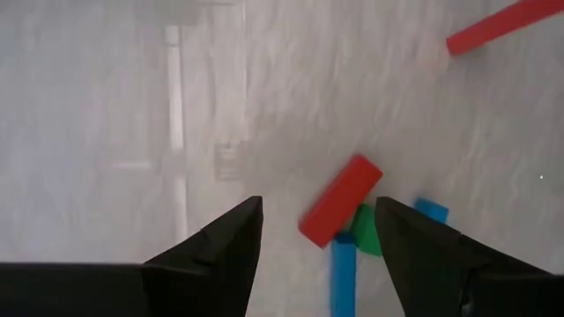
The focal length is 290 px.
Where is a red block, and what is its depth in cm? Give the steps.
Pixel: (323, 221)
Edges: (309, 239), (371, 162)
Size in pixels = √((371 − 309)² + (239 − 162)²) = 99 px
Real size ≈ 7.3 cm
Distance = focal length × real size / size in pixels = 290 × 7.3 / 99 = 21.4 cm
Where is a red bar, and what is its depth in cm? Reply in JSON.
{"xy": [500, 25], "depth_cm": 17.6}
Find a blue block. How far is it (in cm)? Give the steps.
Pixel: (432, 208)
Edges: (416, 201), (447, 217)
Size in pixels = √((447 − 416)² + (217 − 201)²) = 35 px
Real size ≈ 2.7 cm
Distance = focal length × real size / size in pixels = 290 × 2.7 / 35 = 22.4 cm
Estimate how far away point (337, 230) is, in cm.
21.5
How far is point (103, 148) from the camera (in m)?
0.22
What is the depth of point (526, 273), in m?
0.05
